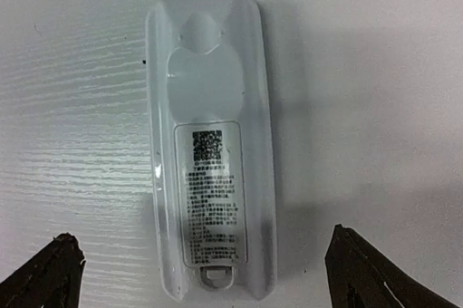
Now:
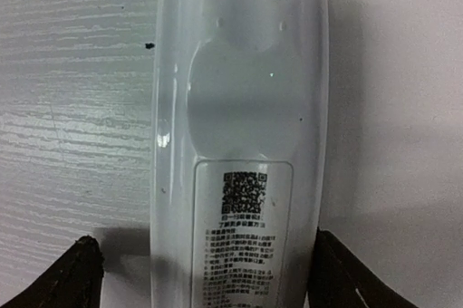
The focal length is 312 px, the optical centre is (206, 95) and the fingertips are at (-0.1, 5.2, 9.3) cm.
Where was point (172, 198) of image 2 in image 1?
[163, 157]
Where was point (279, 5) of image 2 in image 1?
[218, 20]
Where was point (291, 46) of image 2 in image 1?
[229, 45]
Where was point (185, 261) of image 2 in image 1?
[174, 204]
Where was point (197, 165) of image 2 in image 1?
[176, 128]
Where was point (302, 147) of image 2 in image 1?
[246, 113]
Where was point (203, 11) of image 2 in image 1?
[171, 32]
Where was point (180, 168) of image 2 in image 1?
[166, 135]
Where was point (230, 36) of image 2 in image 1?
[188, 45]
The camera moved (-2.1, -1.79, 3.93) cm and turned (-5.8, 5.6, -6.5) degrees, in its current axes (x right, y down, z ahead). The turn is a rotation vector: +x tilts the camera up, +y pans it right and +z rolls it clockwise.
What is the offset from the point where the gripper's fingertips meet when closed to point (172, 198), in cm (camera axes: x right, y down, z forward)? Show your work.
In image 1: (163, 157)
Lens distortion: small
With the camera's turn undone = (163, 157) rotated by (5.8, -5.6, 6.5) degrees = (127, 119)
Disparity in y = 119 − 198 = -79 px
Pixels from centre = 119 − 95 = 24 px
Depth = (focal length × move down − pixels from centre × move ahead) ÷ disparity = (312 × (-1.79) − 24 × 3.93) ÷ (-79) = (-558.48 − 94.32) ÷ (-79) = -652.8 ÷ (-79) = 8.3 cm
Right of the camera = (x − centre x) × depth ÷ focal length = (172 − 206) × 8.3 ÷ 312 = -0.9 cm
Down from the camera = (y − centre y) × depth ÷ focal length = (198 − 95) × 8.3 ÷ 312 = 2.7 cm
Offset = (right, down, depth) − fingertips = (-0.9, 2.7, 8.3) − (-0.1, 5.2, 9.3) = (-0.8, -2.5, -1.0) cm
Would closing now pinch that exact spot? no
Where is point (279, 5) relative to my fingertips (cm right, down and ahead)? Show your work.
In image 1: (218, 20)
Lens distortion: small
With the camera's turn undone = (218, 20) rotated by (5.8, -5.6, 6.5) degrees = (198, -14)
Disparity in x = 198 − 279 = -81 px
Pixels from centre = 198 − 206 = -8 px
Depth = (focal length × move right − pixels from centre × move ahead) ÷ disparity = (312 × (-2.1) − (-8) × 3.93) ÷ (-81) = (-655.2 − (-31.44)) ÷ (-81) = -623.76 ÷ (-81) = 7.7 cm
Right of the camera = (x − centre x) × depth ÷ focal length = (279 − 206) × 7.7 ÷ 312 = 1.8 cm
Down from the camera = (y − centre y) × depth ÷ focal length = (5 − 95) × 7.7 ÷ 312 = -2.2 cm
Offset = (right, down, depth) − fingertips = (1.8, -2.2, 7.7) − (-0.1, 5.2, 9.3) = (1.9, -7.4, -1.6) cm
Would closing now pinch that exact spot? no
